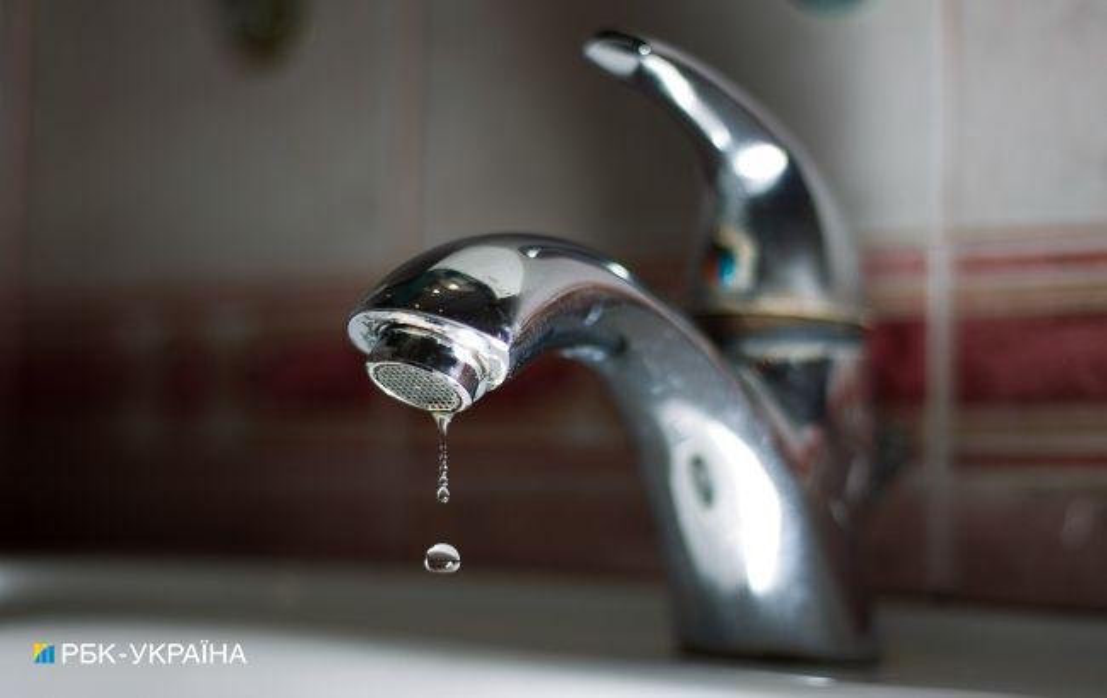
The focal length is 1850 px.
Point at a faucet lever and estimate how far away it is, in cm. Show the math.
Position in the image: (745, 191)
Endpoints: (615, 31), (830, 320)
Apparent span = sqrt((830 - 615)^2 + (320 - 31)^2) = 360 px
Real span: about 8.8 cm
Distance = focal length * real span / apparent span = 1850 * 8.8 / 360 = 45.2 cm
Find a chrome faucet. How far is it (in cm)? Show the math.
Position in the image: (680, 380)
Endpoints: (588, 43), (869, 656)
Apparent span = sqrt((869 - 588)^2 + (656 - 43)^2) = 674 px
Real span: about 16.2 cm
Distance = focal length * real span / apparent span = 1850 * 16.2 / 674 = 44.5 cm
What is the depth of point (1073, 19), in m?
0.503
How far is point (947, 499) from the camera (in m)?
0.513
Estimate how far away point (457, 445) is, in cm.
59.4
